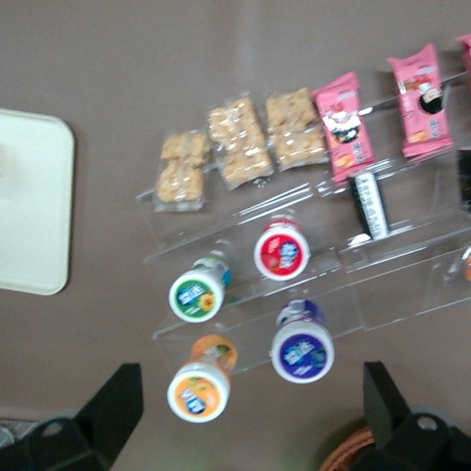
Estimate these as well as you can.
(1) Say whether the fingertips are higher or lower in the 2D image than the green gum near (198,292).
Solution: lower
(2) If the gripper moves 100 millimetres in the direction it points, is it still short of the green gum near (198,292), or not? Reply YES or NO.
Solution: YES
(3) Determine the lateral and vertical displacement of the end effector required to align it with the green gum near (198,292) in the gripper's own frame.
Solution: left: 78 millimetres, down: 39 millimetres
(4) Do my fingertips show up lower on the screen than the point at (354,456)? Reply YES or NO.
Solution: NO
